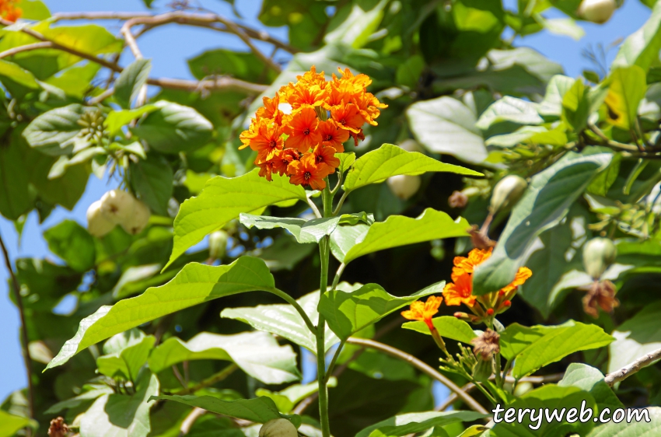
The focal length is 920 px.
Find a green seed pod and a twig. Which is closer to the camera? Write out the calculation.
Green seed pod: pixel (598, 256), depth: about 72.0 cm
Twig: pixel (420, 368), depth: about 82.3 cm
Compare the depths: 72.0 < 82.3
Answer: green seed pod
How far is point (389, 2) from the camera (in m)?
1.17
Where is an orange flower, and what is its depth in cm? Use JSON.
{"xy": [302, 129], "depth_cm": 62.8}
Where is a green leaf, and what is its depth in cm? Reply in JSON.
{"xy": [169, 300], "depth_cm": 63.6}
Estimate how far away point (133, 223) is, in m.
0.99
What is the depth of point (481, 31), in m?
1.14
